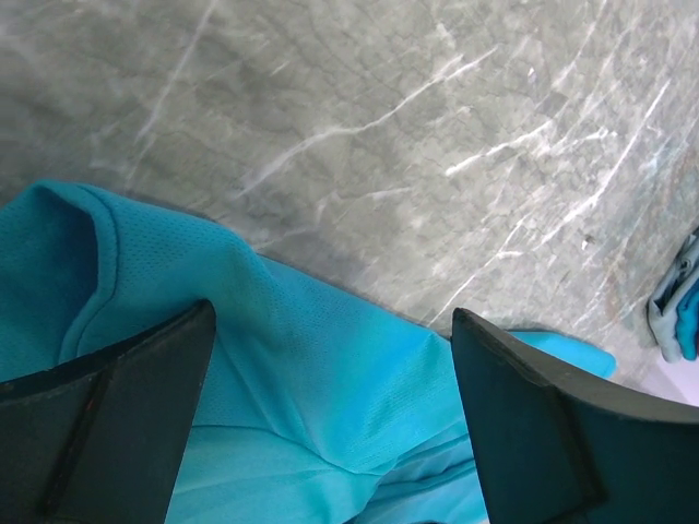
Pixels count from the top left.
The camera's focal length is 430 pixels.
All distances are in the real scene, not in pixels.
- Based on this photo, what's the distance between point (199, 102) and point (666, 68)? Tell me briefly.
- Around 32.4 centimetres, point to point.
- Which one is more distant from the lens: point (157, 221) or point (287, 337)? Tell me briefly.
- Point (287, 337) is further away.
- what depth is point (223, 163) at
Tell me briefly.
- Close to 13.4 centimetres.
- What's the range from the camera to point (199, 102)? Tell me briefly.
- That's 12.2 centimetres.
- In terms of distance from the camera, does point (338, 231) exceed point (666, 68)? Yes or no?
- No.
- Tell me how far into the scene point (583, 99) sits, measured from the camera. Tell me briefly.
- About 24.4 centimetres from the camera.
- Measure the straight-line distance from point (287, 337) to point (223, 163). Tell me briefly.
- That's roughly 7.1 centimetres.
